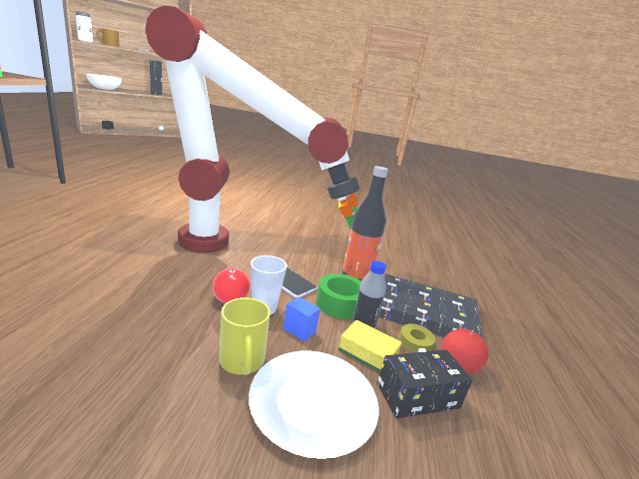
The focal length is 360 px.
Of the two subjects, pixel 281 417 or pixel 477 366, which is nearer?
pixel 281 417

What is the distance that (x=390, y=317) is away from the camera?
0.80 m

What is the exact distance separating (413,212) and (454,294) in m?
0.72

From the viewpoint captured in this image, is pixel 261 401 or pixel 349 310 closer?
pixel 261 401

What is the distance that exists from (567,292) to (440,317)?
54.1 cm

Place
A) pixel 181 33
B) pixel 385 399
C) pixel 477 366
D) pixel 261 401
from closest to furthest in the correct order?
1. pixel 261 401
2. pixel 385 399
3. pixel 477 366
4. pixel 181 33

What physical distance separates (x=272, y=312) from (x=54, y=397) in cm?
37.3

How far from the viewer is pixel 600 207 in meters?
2.23

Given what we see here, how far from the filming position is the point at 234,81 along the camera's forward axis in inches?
32.43

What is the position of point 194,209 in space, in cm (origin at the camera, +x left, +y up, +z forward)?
(32.0, 7.8, 93.0)

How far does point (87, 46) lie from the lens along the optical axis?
1957mm

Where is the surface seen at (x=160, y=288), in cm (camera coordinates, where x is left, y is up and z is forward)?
(34.1, -10.6, 77.8)

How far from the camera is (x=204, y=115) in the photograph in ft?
2.78

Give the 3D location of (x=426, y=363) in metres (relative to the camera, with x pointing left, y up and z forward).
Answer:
(-0.175, -0.203, 0.594)

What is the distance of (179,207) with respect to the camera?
1.21 m

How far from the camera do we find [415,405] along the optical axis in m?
0.56

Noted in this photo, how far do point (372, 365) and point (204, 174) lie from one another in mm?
578

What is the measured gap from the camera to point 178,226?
3.529 feet

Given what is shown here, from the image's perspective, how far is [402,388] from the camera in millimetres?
545

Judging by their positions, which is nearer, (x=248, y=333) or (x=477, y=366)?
(x=248, y=333)

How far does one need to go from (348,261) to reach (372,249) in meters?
0.07

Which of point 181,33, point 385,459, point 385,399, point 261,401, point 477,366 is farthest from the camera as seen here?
point 181,33

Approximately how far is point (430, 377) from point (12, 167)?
58.57 inches
